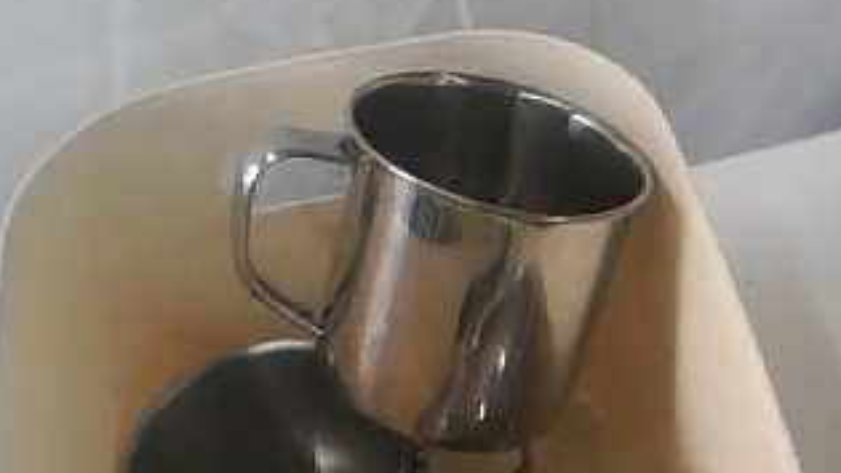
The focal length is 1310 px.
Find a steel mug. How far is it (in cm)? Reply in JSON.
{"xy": [484, 297], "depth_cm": 33.4}
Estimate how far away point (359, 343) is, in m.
0.36
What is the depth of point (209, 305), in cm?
42.9
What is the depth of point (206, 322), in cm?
43.3
